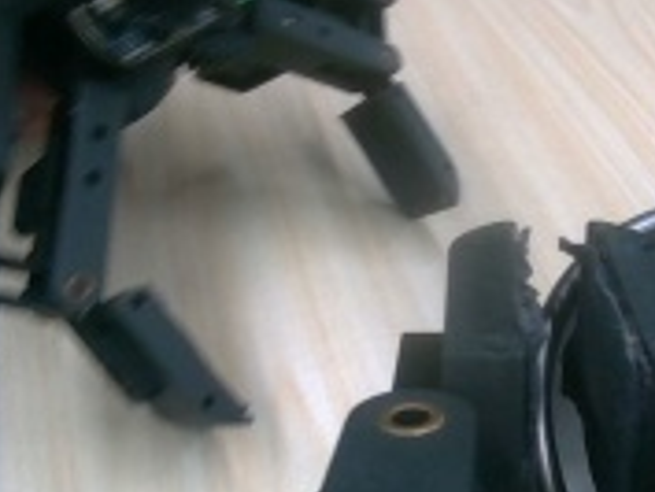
**Question:** how far away is point <142, 83> from point <357, 290>
I need it in metres. Reply in plain English.
**Answer:** That's roughly 0.083 m.

**Question:** How far into the scene is point <427, 249>, counting from the camera? I need it in metres. Reply in plain English.
**Answer:** That's 0.246 m.

**Question:** Depth reading at point <168, 120>? I need it in metres. Reply in plain English.
**Answer:** I'd say 0.286 m.

**Question:** Check: point <357, 290> nearer than 0.098 m to camera? Write 1 for yes and 0 for no.
**Answer:** 0

**Question:** Depth of point <138, 434> from the viewer? I need it in metres. Reply in plain English.
**Answer:** 0.203 m.

